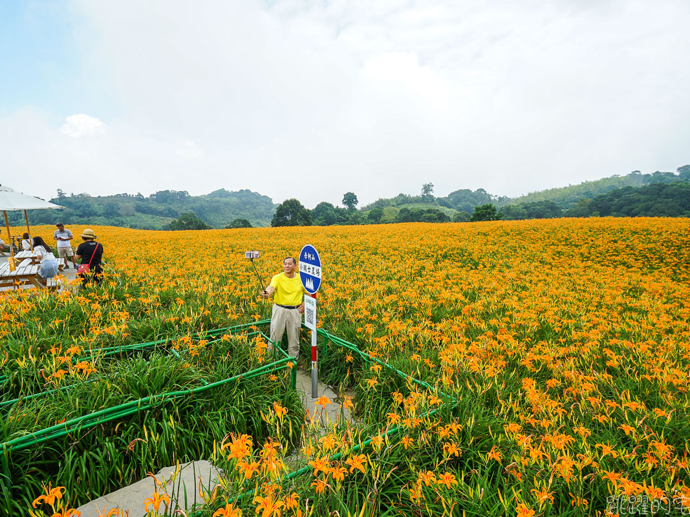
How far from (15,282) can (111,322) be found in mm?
4445

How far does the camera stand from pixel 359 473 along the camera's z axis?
2.17 m

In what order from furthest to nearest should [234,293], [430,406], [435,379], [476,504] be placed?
[234,293], [435,379], [430,406], [476,504]

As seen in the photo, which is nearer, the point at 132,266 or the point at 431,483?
the point at 431,483

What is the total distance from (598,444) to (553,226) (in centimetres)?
1839

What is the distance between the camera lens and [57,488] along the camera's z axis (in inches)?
50.2

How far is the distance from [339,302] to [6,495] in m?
4.76

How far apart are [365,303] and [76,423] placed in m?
4.17

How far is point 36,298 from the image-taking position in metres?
4.30

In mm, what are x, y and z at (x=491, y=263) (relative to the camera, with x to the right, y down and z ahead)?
(4764, 173, 10045)

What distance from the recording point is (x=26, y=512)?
182 centimetres

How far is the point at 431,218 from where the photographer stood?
1758 inches

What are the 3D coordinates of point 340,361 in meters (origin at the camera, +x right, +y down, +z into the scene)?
(-0.08, 1.46, 4.21)

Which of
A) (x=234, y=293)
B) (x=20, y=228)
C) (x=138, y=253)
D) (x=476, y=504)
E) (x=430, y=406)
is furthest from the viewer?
(x=20, y=228)

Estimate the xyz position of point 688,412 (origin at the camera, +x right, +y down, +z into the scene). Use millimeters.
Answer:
(3191, 1444, 2966)

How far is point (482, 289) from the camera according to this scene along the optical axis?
708 cm

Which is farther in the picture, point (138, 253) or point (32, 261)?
point (138, 253)

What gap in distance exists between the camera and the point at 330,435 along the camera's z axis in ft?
6.57

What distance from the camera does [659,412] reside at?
8.20ft

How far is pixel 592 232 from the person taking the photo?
1520 cm

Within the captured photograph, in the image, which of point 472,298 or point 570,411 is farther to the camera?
point 472,298

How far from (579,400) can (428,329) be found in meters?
1.83

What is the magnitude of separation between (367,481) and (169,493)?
1.45 meters
